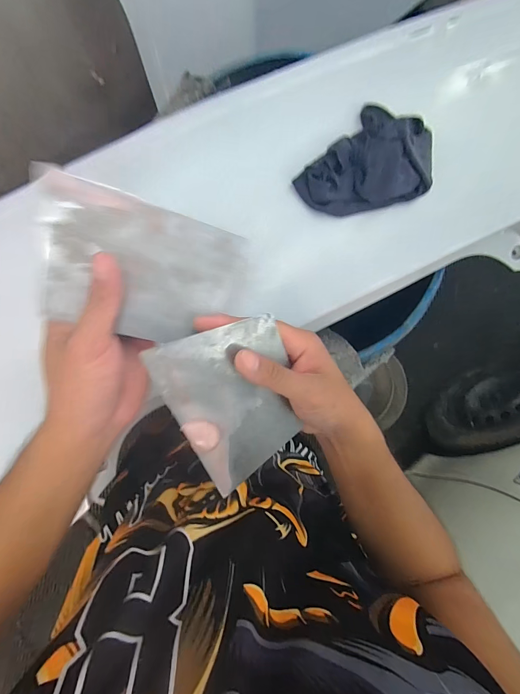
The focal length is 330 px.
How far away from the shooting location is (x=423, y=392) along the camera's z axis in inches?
52.86

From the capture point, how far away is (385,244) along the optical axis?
16.14 inches

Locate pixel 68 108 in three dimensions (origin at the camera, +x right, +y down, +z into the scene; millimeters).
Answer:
(-564, -701, 965)

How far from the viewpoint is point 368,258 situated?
0.410 m

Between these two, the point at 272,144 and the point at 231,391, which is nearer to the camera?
the point at 231,391

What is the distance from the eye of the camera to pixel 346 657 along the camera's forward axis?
0.670 ft

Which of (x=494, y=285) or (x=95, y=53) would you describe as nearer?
(x=95, y=53)

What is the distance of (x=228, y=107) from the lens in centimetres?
35.8

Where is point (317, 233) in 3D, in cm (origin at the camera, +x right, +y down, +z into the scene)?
(6.8, -13.3, 38.4)

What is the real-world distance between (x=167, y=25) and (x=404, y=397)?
117.1cm

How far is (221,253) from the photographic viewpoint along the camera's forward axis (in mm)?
259

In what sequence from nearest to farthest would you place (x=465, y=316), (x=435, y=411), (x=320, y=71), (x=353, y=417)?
(x=353, y=417)
(x=320, y=71)
(x=435, y=411)
(x=465, y=316)

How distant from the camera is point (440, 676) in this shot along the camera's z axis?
19.3 cm

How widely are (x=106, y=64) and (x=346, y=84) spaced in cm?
96.4

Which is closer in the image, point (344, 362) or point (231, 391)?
point (231, 391)

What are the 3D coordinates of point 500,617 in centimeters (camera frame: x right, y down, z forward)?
(48.2, 54.1, 65.6)

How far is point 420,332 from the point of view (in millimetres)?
1470

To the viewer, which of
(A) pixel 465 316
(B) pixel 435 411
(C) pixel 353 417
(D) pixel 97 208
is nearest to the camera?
(D) pixel 97 208

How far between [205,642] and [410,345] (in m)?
1.453

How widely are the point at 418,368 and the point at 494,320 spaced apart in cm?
37.5

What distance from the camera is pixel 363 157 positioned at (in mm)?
363

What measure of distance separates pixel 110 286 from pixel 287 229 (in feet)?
0.755

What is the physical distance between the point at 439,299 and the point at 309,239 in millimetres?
1336
